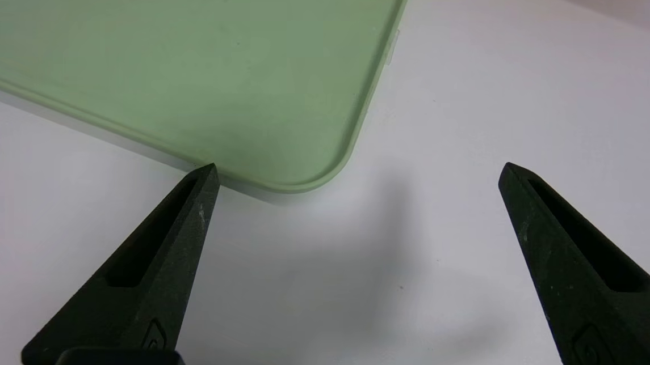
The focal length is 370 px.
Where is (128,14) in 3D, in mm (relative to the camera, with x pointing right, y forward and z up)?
(-118, 222, 101)

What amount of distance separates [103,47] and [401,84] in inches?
6.96

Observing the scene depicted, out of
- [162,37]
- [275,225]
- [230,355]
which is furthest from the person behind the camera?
[162,37]

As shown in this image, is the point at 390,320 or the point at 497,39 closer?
the point at 390,320

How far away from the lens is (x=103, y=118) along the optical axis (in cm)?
19.6

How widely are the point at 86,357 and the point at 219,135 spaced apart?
0.156 m

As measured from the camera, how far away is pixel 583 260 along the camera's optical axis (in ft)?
0.253

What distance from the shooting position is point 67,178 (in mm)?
185

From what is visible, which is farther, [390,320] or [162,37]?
[162,37]

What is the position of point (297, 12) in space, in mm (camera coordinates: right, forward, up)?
(-18, 239, 109)

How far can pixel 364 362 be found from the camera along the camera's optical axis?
0.171 m

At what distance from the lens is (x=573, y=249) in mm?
80

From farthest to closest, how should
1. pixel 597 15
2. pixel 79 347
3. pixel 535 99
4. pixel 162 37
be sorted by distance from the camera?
pixel 597 15 → pixel 535 99 → pixel 162 37 → pixel 79 347

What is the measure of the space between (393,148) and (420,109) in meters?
0.034

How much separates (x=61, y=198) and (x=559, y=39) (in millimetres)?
327

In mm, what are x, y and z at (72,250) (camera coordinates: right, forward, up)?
(-120, 173, -33)

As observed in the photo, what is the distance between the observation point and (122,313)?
6.6 centimetres

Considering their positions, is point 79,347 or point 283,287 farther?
point 283,287

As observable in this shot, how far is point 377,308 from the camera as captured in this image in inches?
7.09

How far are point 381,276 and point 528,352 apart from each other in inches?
3.25

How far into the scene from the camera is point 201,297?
17.2 cm

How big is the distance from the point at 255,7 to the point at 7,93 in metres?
0.147

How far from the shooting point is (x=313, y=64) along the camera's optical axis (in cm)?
22.5
